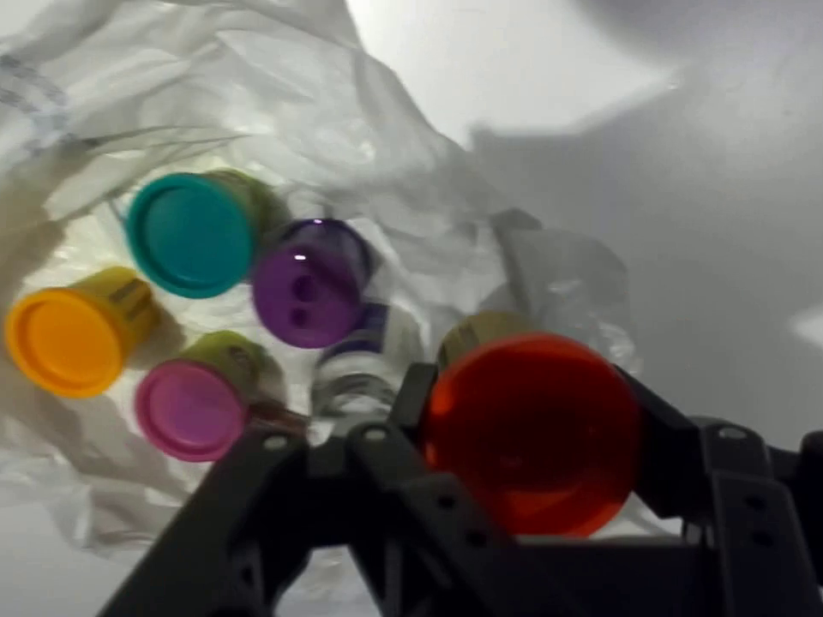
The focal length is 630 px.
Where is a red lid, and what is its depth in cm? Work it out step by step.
Location: (534, 436)
Opposite edges: (458, 361), (623, 502)
Apparent span = √((623 − 458)² + (502 − 361)²) = 217 px
Actual span ≈ 5.3 cm
Distance = focal length × actual span ÷ apparent span = 630 × 5.3 ÷ 217 = 15.4 cm
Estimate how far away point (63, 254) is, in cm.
31.1
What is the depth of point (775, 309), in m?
0.307
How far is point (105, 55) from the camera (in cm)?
23.6
